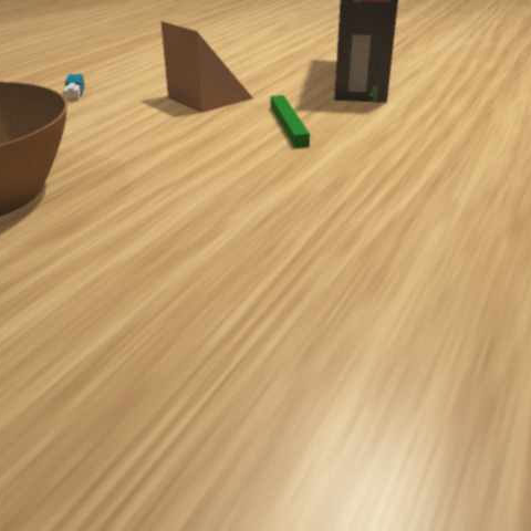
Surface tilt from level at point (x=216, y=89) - 90°
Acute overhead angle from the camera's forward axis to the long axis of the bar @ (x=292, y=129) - 10°
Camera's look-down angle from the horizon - 33°
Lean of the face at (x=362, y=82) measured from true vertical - 0°
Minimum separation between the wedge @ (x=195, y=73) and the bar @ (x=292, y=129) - 2.9 cm
